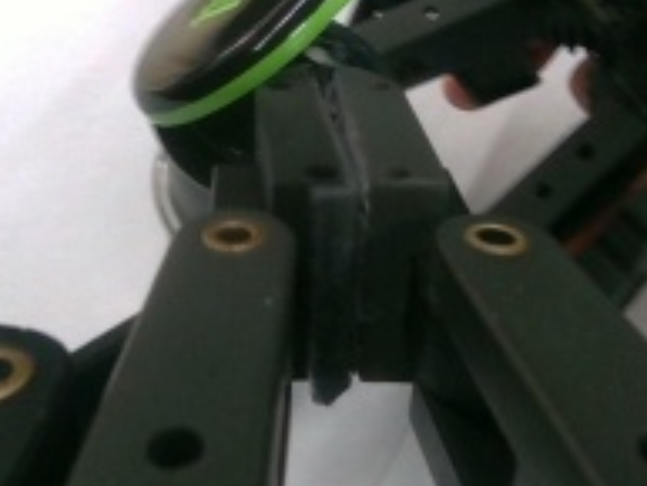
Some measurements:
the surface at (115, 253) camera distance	8.3 inches.
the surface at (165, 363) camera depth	2.5 inches.
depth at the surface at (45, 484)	2.4 inches.
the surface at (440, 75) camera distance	6.6 inches.
